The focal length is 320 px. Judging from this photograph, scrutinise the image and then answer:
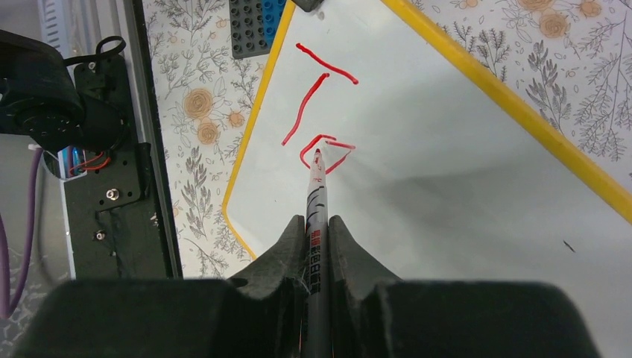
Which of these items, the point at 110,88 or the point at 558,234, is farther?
the point at 110,88

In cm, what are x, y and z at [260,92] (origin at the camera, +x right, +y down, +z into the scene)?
(-4.0, -6.2, 21.9)

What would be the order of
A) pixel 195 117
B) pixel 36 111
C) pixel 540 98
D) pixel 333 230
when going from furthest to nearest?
pixel 195 117
pixel 540 98
pixel 36 111
pixel 333 230

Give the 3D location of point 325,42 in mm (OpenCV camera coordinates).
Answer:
(3, -73, 168)

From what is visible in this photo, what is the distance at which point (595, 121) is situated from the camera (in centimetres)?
32.5

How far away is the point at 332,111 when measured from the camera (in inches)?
7.30

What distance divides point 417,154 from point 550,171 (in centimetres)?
5.5

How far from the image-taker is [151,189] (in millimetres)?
394

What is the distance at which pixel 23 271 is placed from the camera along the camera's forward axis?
1.315ft

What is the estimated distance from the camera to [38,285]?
0.41 m

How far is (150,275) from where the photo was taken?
382 mm

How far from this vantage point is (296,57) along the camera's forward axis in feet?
0.61

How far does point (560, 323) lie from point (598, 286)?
0.447 feet

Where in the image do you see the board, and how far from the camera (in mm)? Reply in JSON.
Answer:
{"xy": [462, 194], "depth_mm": 153}

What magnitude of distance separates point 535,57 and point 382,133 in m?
0.28

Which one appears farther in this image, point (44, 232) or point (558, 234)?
point (44, 232)

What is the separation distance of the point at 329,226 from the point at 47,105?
311 mm

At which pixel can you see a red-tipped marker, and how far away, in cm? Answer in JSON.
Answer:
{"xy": [316, 194], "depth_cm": 15.4}

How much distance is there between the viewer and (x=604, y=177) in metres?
0.12
